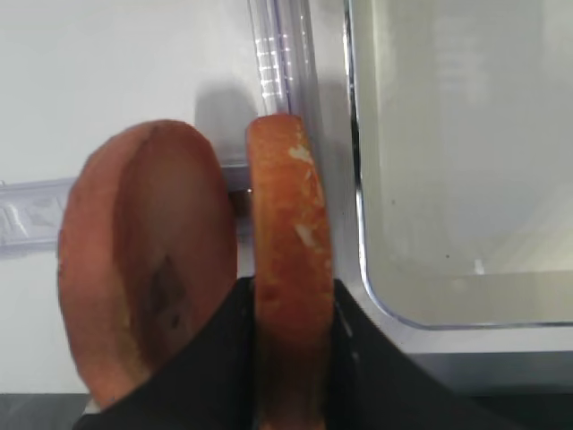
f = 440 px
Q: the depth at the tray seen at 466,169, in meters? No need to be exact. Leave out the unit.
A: 0.17
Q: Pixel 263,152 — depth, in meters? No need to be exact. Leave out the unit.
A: 0.11
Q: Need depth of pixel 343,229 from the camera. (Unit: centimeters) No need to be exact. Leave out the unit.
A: 19
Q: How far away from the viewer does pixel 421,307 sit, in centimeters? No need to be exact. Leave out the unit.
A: 19
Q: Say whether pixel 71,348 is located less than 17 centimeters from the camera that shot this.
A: yes
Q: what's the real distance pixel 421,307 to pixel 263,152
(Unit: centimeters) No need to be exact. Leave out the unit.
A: 12
